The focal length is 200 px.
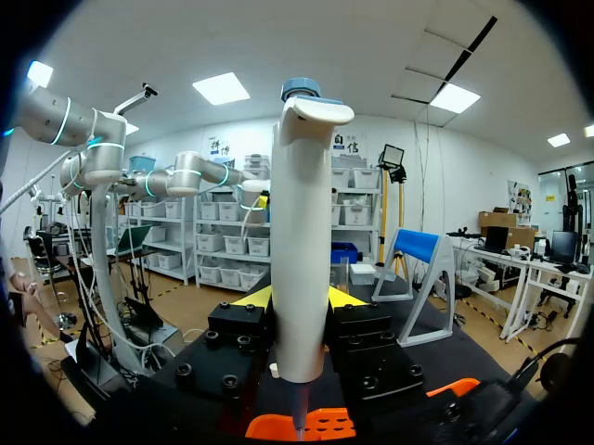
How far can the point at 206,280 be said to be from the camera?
2.337 meters

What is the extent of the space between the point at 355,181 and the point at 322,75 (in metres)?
1.301

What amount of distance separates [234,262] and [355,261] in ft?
5.394

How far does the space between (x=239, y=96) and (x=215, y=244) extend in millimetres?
2005

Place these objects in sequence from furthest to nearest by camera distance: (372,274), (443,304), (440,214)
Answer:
(440,214) → (443,304) → (372,274)

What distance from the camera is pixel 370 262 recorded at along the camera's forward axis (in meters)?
2.149

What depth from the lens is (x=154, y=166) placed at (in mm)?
3090

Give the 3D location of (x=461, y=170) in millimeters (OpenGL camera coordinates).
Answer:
(2723, 796, -2417)

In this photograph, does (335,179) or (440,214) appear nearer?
(335,179)

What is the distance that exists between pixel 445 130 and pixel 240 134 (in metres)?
3.509

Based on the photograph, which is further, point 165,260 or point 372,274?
point 165,260

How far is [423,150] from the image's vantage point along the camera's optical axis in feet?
8.231

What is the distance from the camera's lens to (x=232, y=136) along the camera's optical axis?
2.881 metres

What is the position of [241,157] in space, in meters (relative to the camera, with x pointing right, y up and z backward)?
(-0.921, 0.933, -2.854)

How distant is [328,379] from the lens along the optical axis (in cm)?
27.0

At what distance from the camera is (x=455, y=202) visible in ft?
8.022

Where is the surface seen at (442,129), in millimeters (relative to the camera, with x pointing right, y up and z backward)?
(2425, 1508, -2464)

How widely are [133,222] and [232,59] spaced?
3.393 m

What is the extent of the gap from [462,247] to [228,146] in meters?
3.621

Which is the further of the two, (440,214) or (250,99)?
(440,214)

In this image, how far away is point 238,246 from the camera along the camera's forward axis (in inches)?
91.44

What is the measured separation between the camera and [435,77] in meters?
1.370

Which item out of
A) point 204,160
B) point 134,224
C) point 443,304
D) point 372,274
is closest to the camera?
point 204,160
